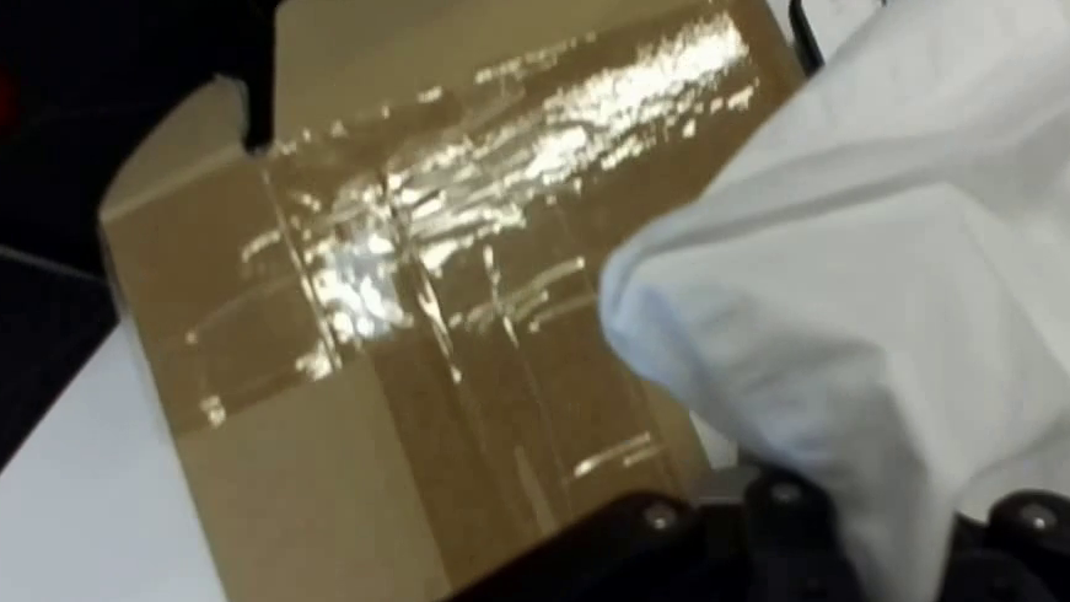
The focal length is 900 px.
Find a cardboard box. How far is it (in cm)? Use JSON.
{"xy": [426, 353], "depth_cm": 18.9}
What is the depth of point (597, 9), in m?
0.204
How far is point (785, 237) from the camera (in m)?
0.124
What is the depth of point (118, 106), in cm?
109.3
